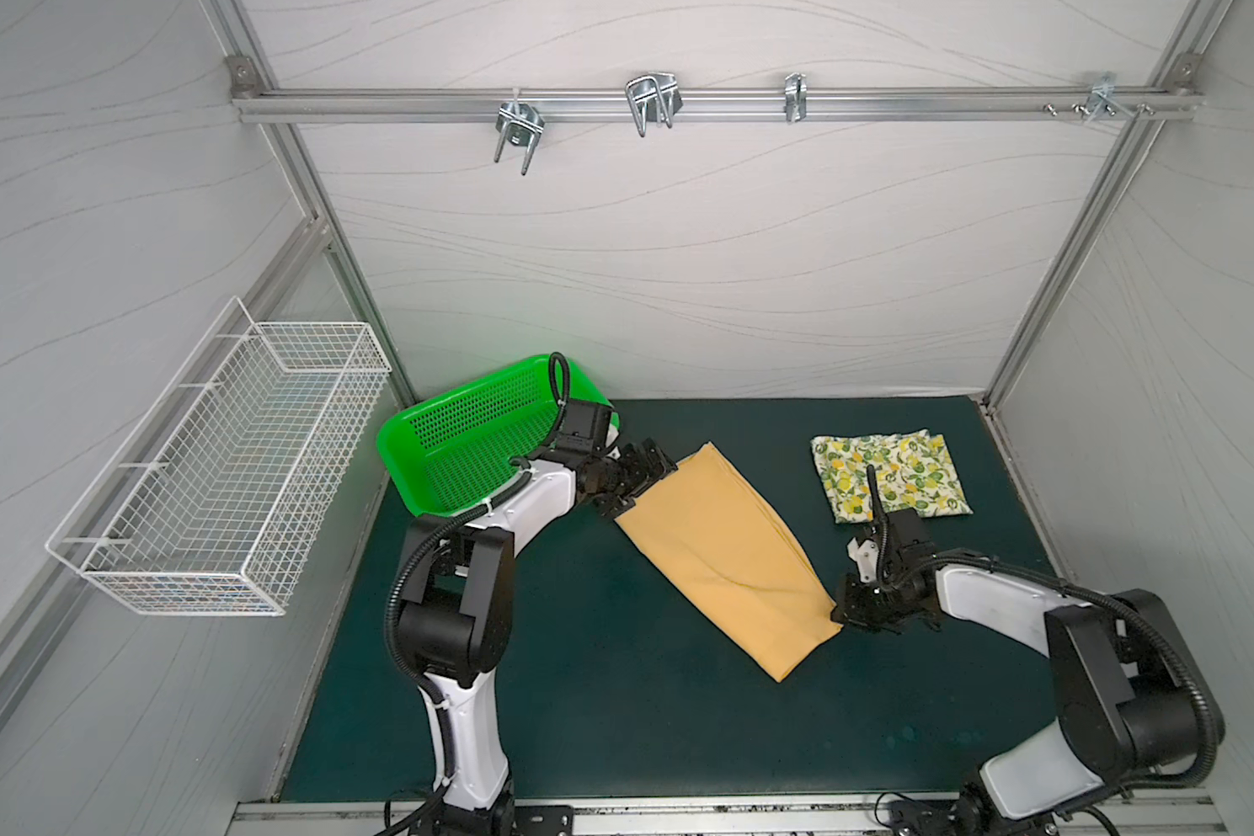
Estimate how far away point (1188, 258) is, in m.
0.811
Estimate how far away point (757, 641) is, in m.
0.895
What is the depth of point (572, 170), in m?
0.912
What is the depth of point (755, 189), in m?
0.931
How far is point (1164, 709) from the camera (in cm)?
46.1
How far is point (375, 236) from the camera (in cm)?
99.5
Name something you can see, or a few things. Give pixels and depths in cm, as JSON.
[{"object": "green plastic basket", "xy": [451, 453], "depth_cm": 114.3}, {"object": "white wire basket", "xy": [260, 435], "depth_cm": 75.6}]
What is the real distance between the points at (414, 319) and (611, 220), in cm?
42.1
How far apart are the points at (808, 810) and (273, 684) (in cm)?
73.8
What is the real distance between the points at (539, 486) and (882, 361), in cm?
82.2
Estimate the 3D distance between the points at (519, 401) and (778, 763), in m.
0.777
